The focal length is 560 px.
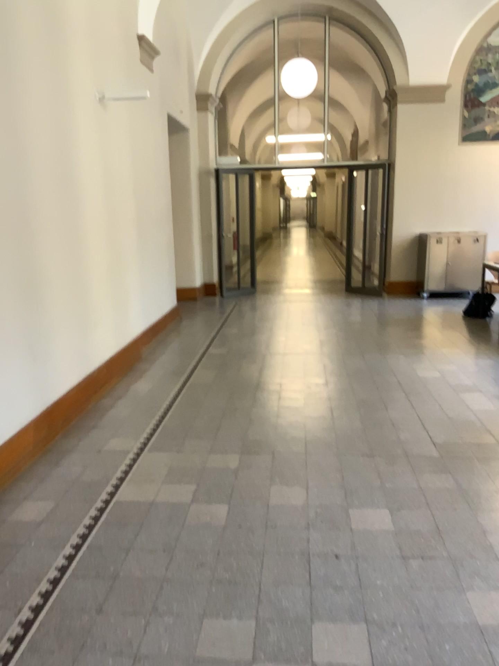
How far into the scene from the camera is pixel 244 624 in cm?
203

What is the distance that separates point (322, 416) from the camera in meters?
4.04

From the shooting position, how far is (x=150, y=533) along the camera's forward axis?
2625mm

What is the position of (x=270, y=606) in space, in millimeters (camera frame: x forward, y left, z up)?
(2125, -83, -1068)

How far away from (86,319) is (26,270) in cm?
106

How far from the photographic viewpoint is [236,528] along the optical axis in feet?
8.69

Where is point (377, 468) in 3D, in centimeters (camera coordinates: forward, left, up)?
(321, -74, -82)

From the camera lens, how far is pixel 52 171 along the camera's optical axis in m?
3.72

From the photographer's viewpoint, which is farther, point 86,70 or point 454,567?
point 86,70

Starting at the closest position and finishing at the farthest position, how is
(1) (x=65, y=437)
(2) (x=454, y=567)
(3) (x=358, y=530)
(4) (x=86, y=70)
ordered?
(2) (x=454, y=567) < (3) (x=358, y=530) < (1) (x=65, y=437) < (4) (x=86, y=70)

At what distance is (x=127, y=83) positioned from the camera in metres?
4.94

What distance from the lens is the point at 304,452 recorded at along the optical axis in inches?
136

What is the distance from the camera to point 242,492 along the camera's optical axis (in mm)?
2988

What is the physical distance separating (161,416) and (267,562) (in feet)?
6.29

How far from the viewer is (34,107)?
11.3ft

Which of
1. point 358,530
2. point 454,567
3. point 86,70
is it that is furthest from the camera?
point 86,70

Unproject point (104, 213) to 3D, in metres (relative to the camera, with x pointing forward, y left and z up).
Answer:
(4.77, 1.24, 0.96)

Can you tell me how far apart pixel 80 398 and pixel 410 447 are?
8.02 ft

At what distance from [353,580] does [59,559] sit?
1.26 metres

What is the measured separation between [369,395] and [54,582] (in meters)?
2.83

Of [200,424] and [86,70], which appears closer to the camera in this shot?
[200,424]

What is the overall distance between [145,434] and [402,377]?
232 centimetres
